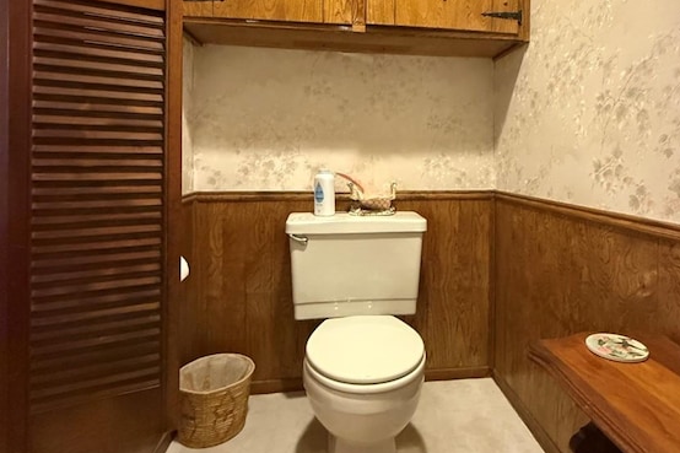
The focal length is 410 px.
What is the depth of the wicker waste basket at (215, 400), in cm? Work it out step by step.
Edge pixels: (215, 354), (215, 446)
Actual size ~ 31.8 cm
Apparent size = 446 - 354 = 92 px
Depth = focal length * actual size / apparent size = 410 * 31.8 / 92 = 141.7 cm
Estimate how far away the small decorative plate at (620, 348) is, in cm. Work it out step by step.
Edge pixels: (584, 343), (649, 353)
Actual size ~ 13.9 cm
Apparent size = sqrt((649 - 584)**2 + (353 - 343)**2) = 66 px
Depth = focal length * actual size / apparent size = 410 * 13.9 / 66 = 86.3 cm
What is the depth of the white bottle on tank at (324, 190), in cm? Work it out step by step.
Edge pixels: (323, 170), (324, 216)
Actual size ~ 17.9 cm
Apparent size = sqrt((324 - 323)**2 + (216 - 170)**2) = 46 px
Depth = focal length * actual size / apparent size = 410 * 17.9 / 46 = 159.5 cm
